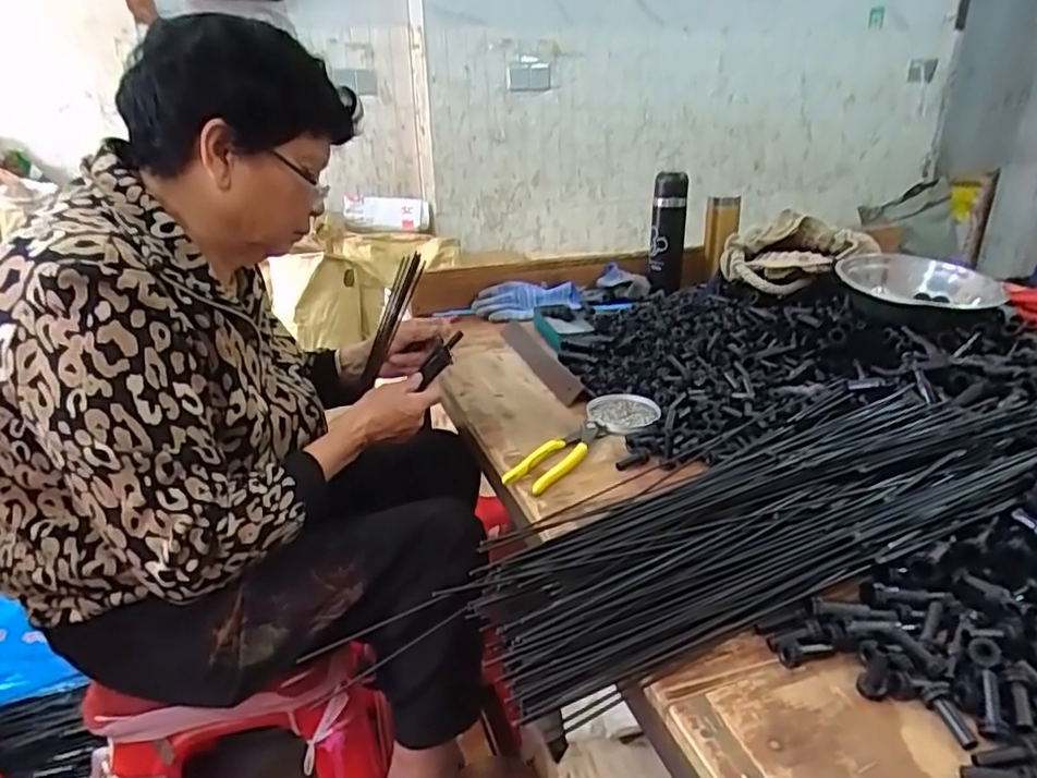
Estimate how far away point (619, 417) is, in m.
0.839
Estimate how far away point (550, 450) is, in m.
0.747
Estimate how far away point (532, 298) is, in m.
1.213
